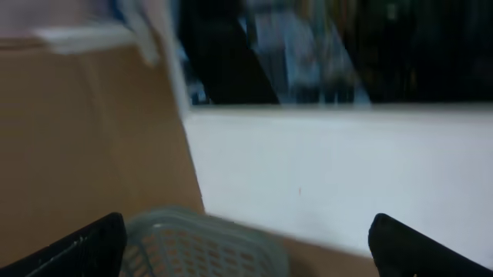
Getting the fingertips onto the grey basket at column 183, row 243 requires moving 12.2 cm to the left, 31.0 cm down and 26.2 cm forward.
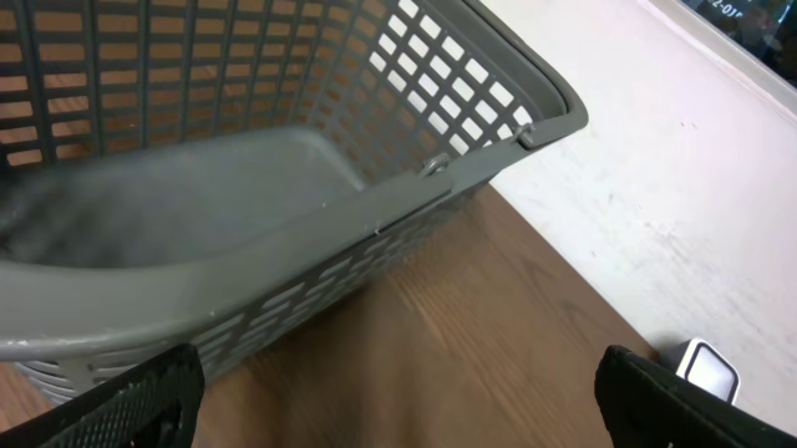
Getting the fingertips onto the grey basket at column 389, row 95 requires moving 1.5 cm to the left, 0.1 cm up and 41.1 cm forward.
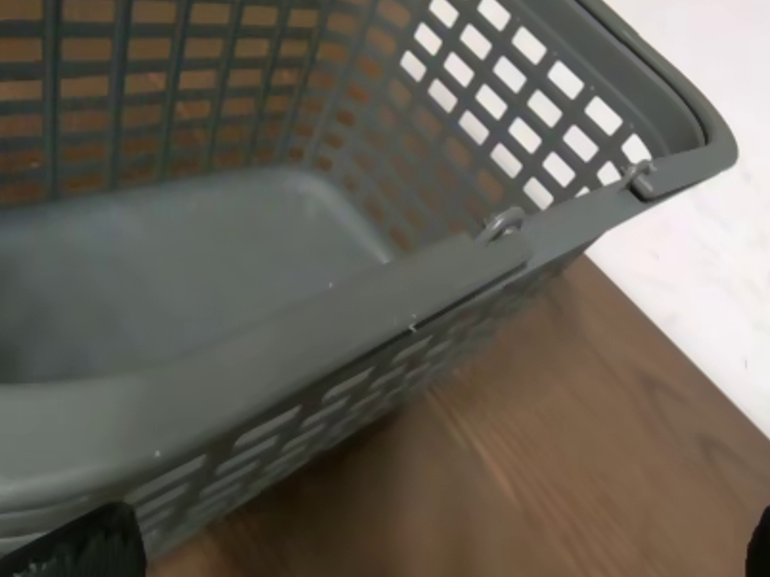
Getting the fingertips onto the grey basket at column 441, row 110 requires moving 0.6 cm to the left, 1.0 cm up and 39.8 cm forward.
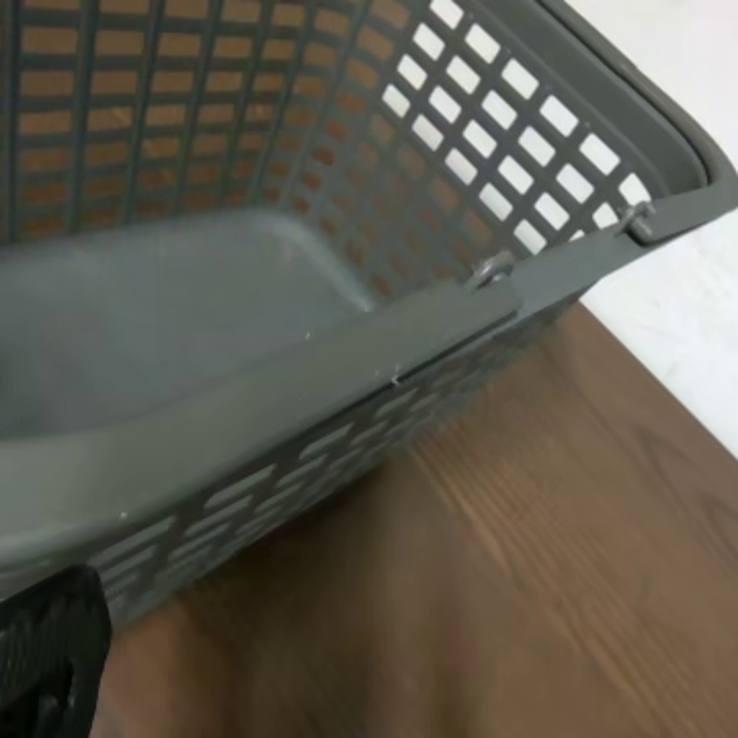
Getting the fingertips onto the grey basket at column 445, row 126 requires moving 0.6 cm to the right, 2.3 cm up and 40.0 cm forward.
